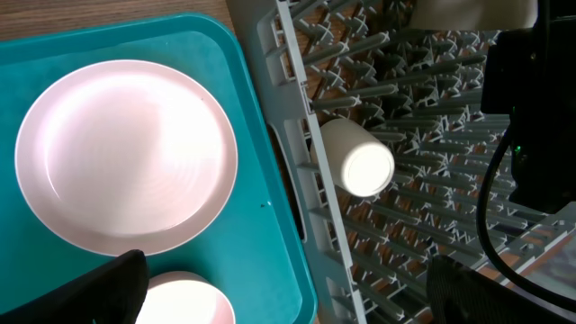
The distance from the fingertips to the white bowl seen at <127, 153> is 251 mm.
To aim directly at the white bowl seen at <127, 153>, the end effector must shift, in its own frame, down.
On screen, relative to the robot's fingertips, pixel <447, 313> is lower.
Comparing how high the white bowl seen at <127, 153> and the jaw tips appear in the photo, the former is higher.
